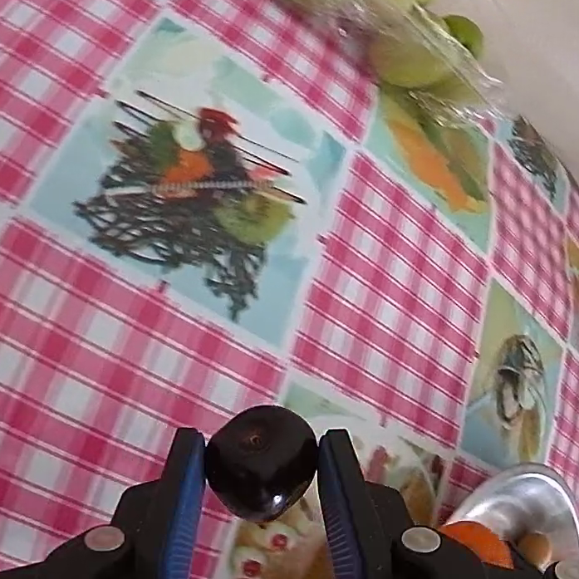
Would you mind estimating how wide the dark purple fruit is? Roughly is fine. -> Approx. 3 cm.
What's the z-distance of the steel bowl seen at (521,501) from the camera? Roughly is fine. -> Approx. 27 cm.
